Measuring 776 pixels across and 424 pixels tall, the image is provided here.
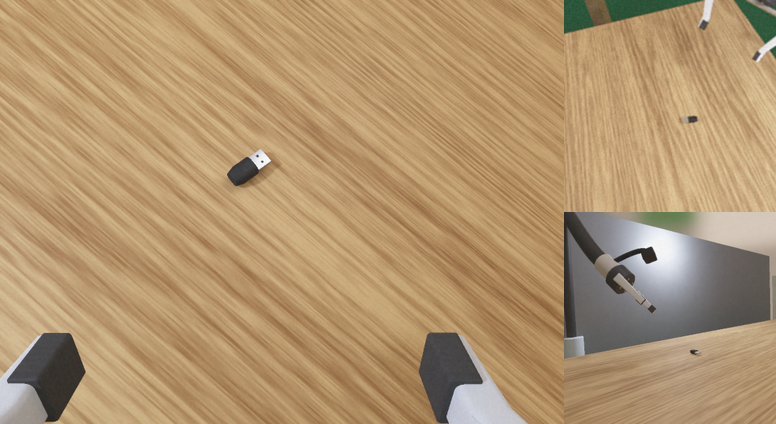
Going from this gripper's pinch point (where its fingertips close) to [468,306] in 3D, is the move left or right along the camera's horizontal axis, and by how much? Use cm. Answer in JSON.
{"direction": "right", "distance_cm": 14.5}

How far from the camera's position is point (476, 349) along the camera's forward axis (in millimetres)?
257

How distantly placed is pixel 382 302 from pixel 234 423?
122mm

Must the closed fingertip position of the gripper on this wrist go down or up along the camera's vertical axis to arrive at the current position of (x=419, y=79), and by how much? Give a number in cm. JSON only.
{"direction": "up", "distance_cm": 15.8}

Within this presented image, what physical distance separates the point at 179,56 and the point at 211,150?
0.08m

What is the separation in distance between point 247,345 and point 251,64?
0.21m

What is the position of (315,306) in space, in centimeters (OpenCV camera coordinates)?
(2.3, 6.3, 24.4)

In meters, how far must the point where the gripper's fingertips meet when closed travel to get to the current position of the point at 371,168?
0.20

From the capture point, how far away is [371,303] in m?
0.25

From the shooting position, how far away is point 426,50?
33.2 centimetres

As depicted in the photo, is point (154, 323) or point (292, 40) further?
point (292, 40)

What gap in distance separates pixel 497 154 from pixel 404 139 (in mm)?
87

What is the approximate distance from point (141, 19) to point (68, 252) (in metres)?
0.18

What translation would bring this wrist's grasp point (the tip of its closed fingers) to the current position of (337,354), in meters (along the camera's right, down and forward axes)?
(0.046, 0.049, 0.126)

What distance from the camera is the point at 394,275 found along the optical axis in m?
0.26

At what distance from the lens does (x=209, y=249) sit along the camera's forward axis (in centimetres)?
24.1

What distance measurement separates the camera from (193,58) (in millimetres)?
282

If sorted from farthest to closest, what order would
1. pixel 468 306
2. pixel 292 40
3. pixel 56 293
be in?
pixel 292 40
pixel 468 306
pixel 56 293

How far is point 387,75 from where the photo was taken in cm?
31.5

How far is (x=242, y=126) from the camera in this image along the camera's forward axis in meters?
0.27

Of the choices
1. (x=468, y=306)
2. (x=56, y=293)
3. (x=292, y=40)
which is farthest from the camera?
(x=292, y=40)

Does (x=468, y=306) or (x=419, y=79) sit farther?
(x=419, y=79)

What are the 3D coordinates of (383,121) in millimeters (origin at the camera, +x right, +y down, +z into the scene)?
(83, -73, 299)

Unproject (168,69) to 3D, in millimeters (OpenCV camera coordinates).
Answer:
(-85, -106, 274)

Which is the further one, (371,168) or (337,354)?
(371,168)

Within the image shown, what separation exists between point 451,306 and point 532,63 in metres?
0.26

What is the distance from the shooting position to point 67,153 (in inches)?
9.52
